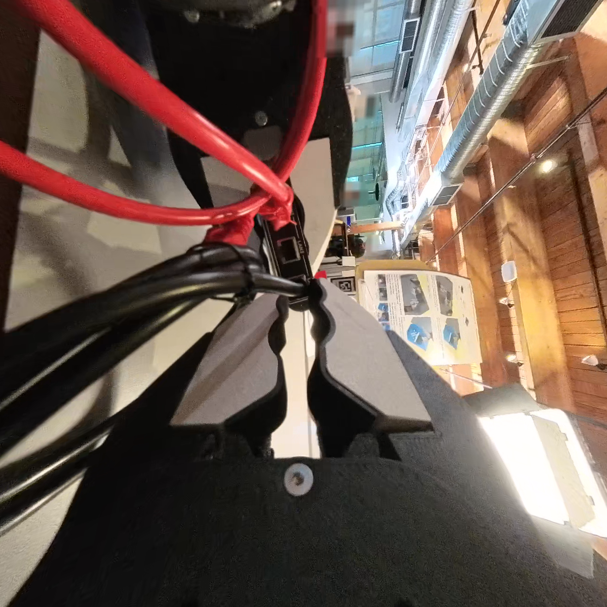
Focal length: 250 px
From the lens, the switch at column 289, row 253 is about 14.3 cm away.
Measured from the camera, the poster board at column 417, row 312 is 75.0 cm away.
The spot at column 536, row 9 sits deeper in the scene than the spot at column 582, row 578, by 149.4 cm.
